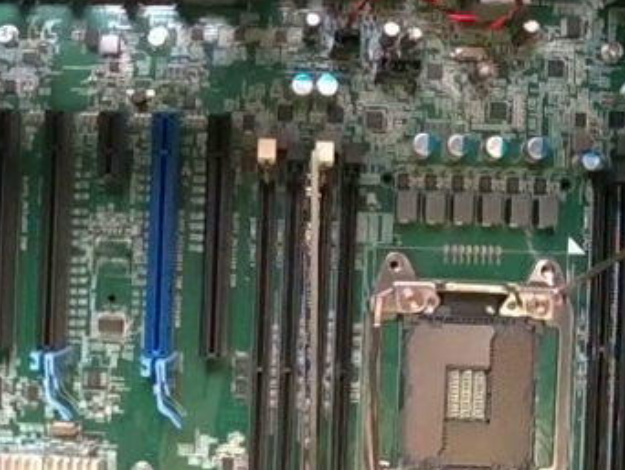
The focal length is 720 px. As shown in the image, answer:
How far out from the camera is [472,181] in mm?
276

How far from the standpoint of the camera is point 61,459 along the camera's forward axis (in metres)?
0.263

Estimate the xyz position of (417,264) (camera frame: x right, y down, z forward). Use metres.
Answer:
(0.039, 0.011, 0.274)

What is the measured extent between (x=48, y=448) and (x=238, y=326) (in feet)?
0.286

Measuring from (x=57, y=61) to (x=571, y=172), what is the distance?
7.86 inches

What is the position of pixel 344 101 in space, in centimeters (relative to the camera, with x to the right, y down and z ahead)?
(1.2, -5.0, 27.5)

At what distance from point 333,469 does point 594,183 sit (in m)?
0.144

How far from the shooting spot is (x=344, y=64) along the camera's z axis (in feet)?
0.900

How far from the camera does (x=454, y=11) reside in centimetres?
27.3

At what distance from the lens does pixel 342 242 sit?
0.891ft

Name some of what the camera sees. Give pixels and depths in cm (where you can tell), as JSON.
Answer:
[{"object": "CPU socket", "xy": [466, 386], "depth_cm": 27.3}, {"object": "ram", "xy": [313, 342]}]

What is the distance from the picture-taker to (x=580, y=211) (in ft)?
0.910

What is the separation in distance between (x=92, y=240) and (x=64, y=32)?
3.20 inches

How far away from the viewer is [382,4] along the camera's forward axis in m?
0.274

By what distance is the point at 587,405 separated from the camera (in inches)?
10.86
